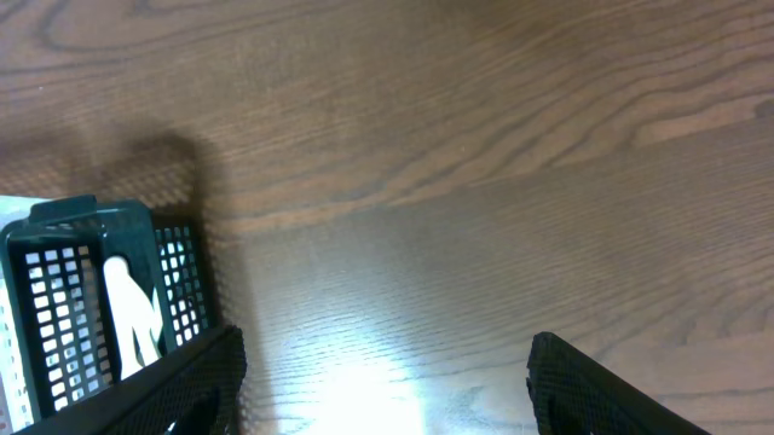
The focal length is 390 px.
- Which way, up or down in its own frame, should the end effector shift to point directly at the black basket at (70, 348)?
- It's down in the gripper's frame.
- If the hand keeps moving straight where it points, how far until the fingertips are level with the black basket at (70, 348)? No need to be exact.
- 19 centimeters along the approach axis.
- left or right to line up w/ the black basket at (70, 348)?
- Left, no doubt.
